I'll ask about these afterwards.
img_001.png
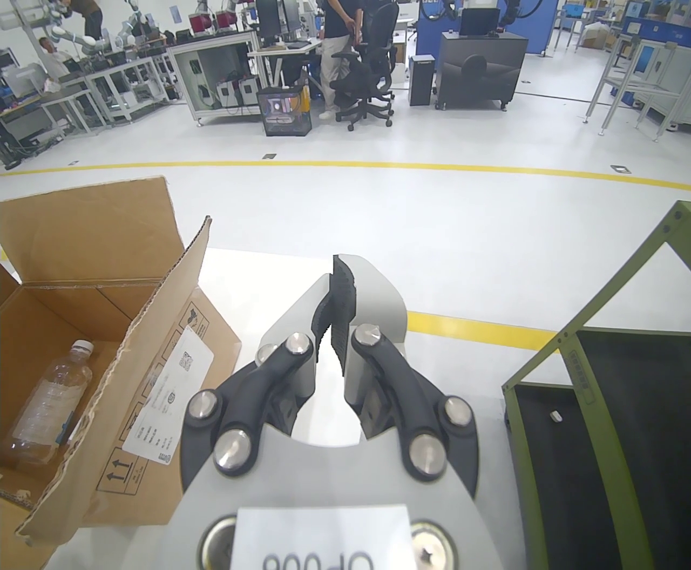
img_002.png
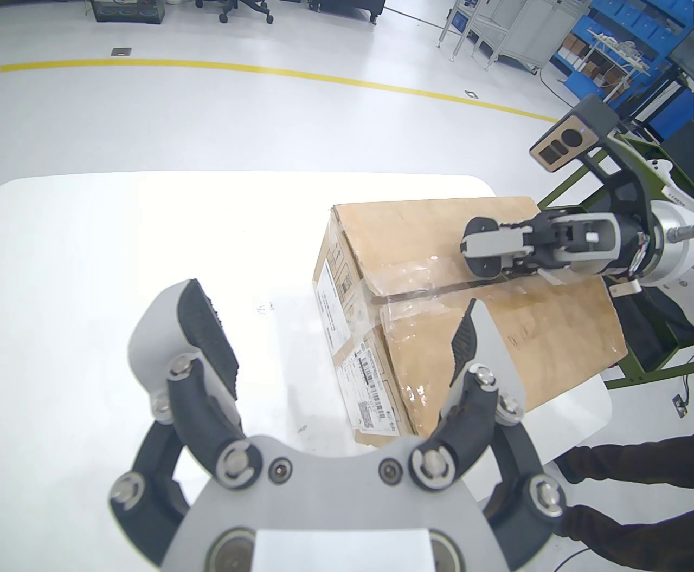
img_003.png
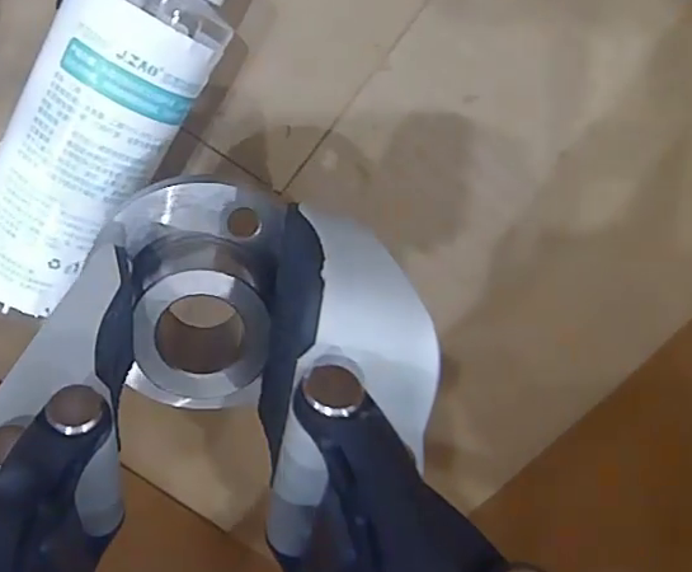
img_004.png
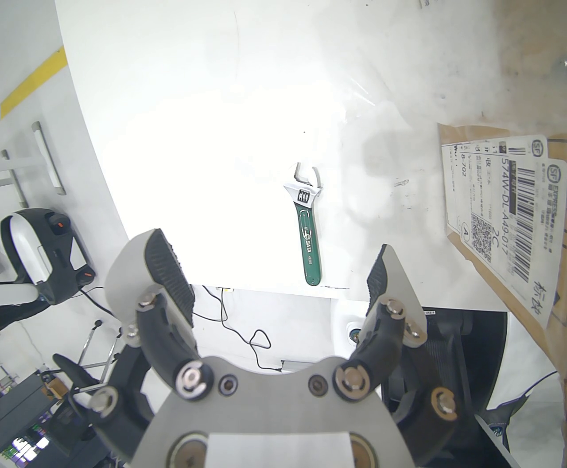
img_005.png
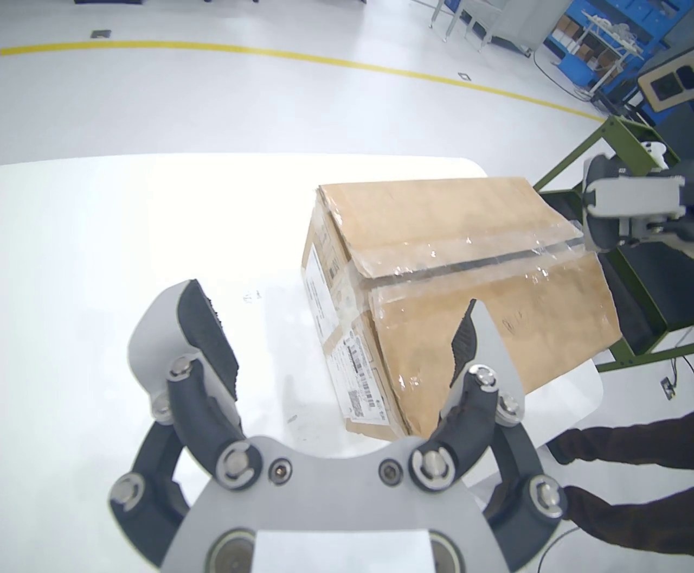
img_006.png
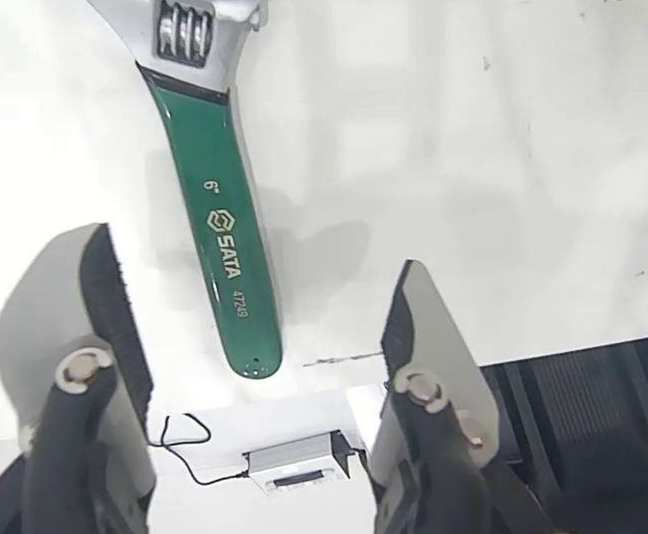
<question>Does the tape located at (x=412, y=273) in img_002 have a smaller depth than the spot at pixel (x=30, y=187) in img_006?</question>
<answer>nope</answer>
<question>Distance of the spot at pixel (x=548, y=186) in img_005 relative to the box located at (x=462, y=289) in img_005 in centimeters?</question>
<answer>about 234.8 cm</answer>
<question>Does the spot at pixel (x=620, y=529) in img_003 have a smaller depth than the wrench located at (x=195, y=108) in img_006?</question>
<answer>nope</answer>
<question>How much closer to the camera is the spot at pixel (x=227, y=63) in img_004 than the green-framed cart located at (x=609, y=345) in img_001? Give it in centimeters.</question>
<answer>29.3 cm</answer>
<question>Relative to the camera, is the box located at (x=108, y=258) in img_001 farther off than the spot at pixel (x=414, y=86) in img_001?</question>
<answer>nope</answer>
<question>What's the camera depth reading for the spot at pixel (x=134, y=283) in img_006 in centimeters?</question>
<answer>about 15.2 cm</answer>
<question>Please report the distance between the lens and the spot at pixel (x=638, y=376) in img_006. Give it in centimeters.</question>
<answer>about 65.5 cm</answer>
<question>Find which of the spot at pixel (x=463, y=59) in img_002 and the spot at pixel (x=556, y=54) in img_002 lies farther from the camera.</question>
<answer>the spot at pixel (x=556, y=54) in img_002</answer>
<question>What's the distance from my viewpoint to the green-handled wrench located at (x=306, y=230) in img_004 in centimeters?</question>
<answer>about 25.3 cm</answer>
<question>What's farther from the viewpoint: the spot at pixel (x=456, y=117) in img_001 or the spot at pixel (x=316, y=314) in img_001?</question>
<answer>the spot at pixel (x=456, y=117) in img_001</answer>
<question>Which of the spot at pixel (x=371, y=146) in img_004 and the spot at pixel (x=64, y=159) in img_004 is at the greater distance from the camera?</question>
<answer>the spot at pixel (x=64, y=159) in img_004</answer>
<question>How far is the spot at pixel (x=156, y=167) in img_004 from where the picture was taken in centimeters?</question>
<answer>about 29.3 cm</answer>
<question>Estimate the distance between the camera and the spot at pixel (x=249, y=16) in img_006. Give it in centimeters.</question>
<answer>about 10.1 cm</answer>
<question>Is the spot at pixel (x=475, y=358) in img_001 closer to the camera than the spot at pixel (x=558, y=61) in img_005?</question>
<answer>yep</answer>
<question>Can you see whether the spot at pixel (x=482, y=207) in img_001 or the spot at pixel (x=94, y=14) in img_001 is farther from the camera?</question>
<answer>the spot at pixel (x=94, y=14) in img_001</answer>
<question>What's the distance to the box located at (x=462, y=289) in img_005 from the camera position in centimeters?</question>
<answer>about 23.6 cm</answer>
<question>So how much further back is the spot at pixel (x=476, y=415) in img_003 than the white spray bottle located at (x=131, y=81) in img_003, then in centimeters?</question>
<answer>about 7.8 cm</answer>
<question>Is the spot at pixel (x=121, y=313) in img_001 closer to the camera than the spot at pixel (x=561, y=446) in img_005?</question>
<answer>yep</answer>
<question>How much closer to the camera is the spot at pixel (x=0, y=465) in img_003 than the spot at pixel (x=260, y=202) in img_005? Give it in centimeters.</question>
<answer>35.5 cm</answer>
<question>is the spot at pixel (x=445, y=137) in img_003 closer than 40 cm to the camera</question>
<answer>yep</answer>
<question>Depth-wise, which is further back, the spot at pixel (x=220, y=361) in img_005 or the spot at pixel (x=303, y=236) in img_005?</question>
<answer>the spot at pixel (x=303, y=236) in img_005</answer>
